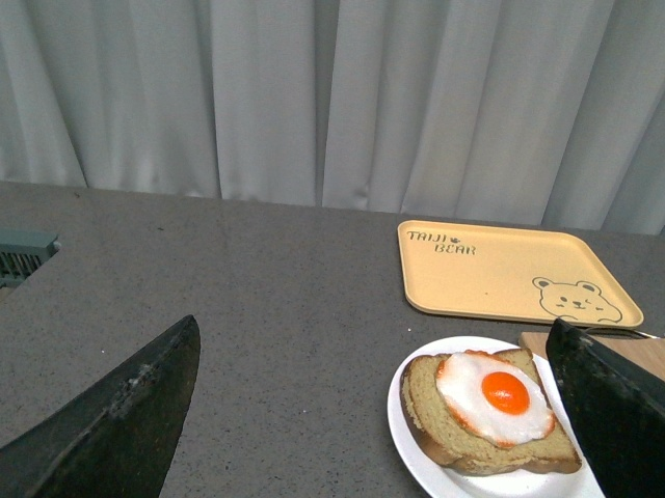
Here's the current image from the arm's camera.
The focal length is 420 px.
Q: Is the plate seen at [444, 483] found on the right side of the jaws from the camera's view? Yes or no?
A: Yes.
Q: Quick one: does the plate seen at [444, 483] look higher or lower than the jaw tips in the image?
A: Lower.
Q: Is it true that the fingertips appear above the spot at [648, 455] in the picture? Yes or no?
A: Yes.
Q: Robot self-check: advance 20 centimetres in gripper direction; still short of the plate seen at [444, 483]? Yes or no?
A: No.
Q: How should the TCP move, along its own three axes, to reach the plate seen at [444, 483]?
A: Right: 7.9 centimetres, then down: 25.3 centimetres, then forward: 11.2 centimetres.
